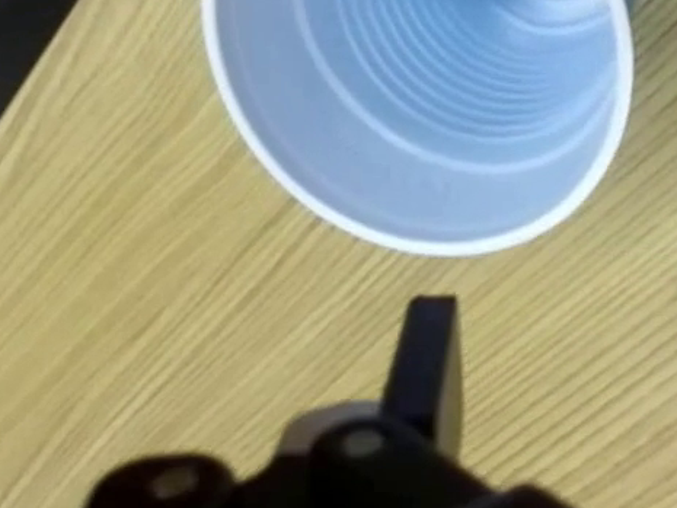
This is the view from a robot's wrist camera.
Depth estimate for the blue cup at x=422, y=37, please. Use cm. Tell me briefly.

The blue cup at x=422, y=37 has a depth from the camera of 28.5 cm.

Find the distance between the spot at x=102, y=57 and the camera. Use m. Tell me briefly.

The camera is separated from the spot at x=102, y=57 by 0.414 m.

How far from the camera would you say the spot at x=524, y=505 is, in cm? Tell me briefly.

The spot at x=524, y=505 sits 9.7 cm from the camera.

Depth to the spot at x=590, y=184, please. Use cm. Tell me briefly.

The z-distance from the camera to the spot at x=590, y=184 is 20.7 cm.

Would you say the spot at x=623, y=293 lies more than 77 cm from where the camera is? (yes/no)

no

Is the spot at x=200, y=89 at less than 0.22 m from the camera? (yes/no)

no

